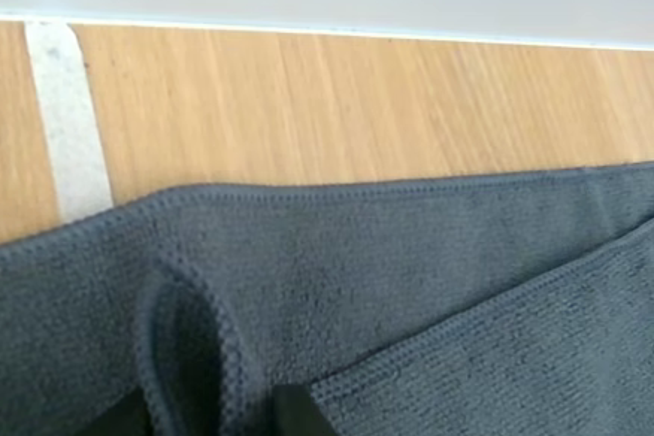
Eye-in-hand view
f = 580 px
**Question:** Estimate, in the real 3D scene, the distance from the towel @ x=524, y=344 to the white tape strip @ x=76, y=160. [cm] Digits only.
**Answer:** 13.7

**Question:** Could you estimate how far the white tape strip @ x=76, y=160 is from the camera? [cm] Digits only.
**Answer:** 13.0

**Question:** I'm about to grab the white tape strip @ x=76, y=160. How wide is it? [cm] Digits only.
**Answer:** 1.1

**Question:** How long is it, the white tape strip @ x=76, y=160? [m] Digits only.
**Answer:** 0.045

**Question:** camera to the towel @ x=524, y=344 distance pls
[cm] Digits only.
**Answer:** 17.6

